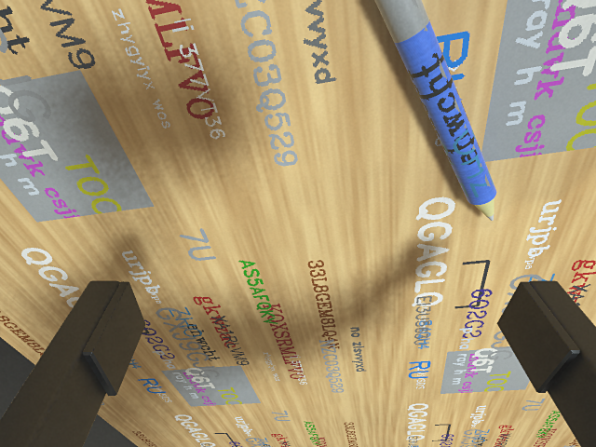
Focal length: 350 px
1. what depth is the pen located at (440, 98) at
Answer in centimetres. Leave out the unit.
9.5
2. Pixel (27, 372) or pixel (116, 75): which one is farther away from the camera?
pixel (27, 372)
3. How much further away from here is pixel (142, 214) than pixel (524, 72)? Answer in centimetres. Leave out the unit.
3.7
4. how far away is the pen located at (440, 98) from pixel (382, 92)
Answer in centimetres. Leave out the unit.
1.7
